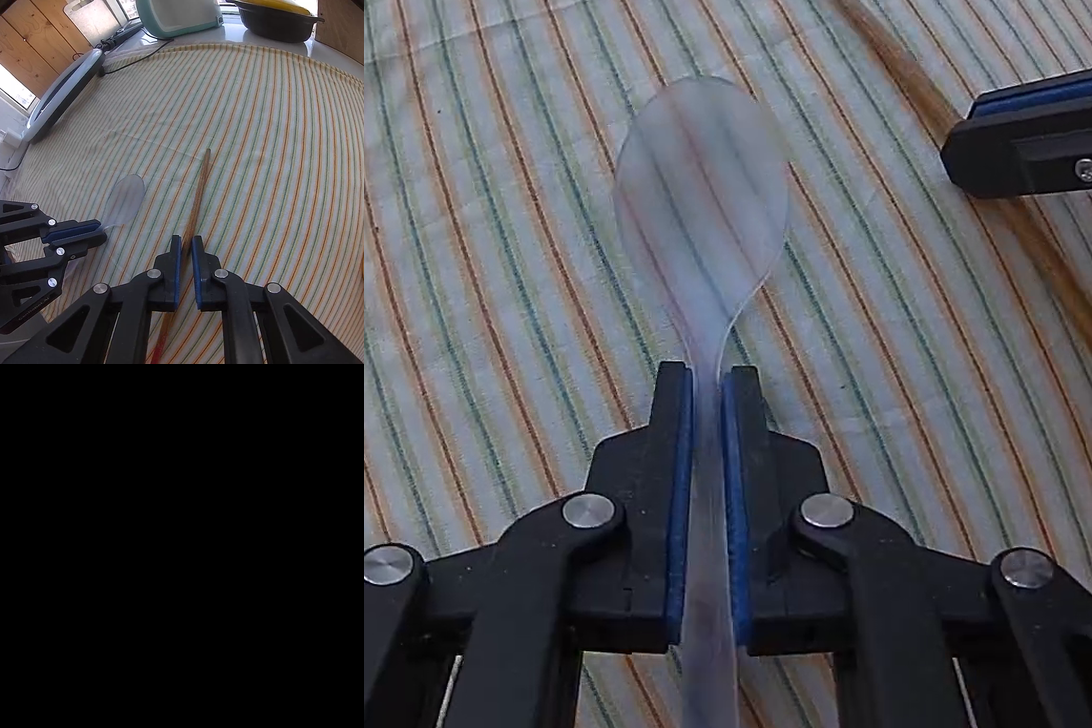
I need the actual distance from the striped cloth located at (385,83) to the spot at pixel (690,67), not the on-screen one. Measure in metres. Answer in a sentence. -> The striped cloth located at (385,83) and the spot at pixel (690,67) sit about 0.076 m from each other.
Based on this photo, what's the distance between the spot at pixel (1060,425) and the spot at pixel (714,351) in metres? Answer in a sentence. -> The spot at pixel (1060,425) and the spot at pixel (714,351) sit about 0.084 m from each other.
Guess how far the striped cloth located at (385,83) is from the lens. Measure in metres. Answer in a sentence. -> Seen from the camera, the striped cloth located at (385,83) lies at a depth of 0.131 m.
What is the depth value of the spot at pixel (1060,425) in metres? Answer in a sentence. -> Looking through the camera, the spot at pixel (1060,425) is about 0.140 m away.
What depth would a depth sensor at the camera report for the spot at pixel (990,377) in metres? Answer in a sentence. -> The spot at pixel (990,377) sits 0.140 m from the camera.
Give the depth of the spot at pixel (690,67) relative to the camera. Measure in metres. Answer in a sentence. -> The z-distance from the camera to the spot at pixel (690,67) is 0.140 m.
For this image, determine the depth of the spot at pixel (375,439). Measure in metres. Answer in a sentence. -> The spot at pixel (375,439) is at a depth of 0.121 m.
